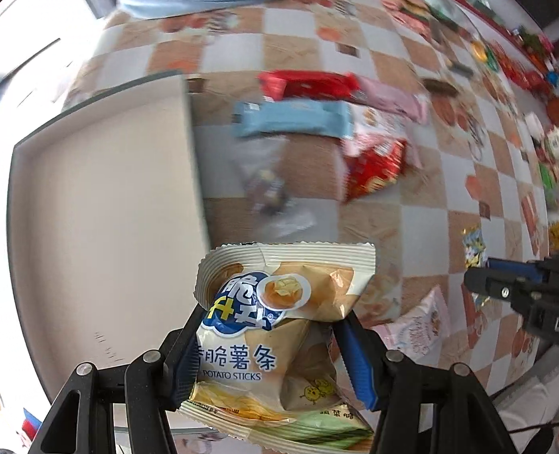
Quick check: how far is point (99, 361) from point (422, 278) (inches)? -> Approx. 12.6 in.
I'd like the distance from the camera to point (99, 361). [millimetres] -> Approx. 160 mm.
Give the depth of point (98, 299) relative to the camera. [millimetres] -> Approx. 171 mm.
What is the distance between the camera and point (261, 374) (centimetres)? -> Approx. 7.8 cm.
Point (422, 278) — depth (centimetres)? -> Approx. 20.2 cm.
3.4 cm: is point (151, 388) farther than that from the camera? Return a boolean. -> True
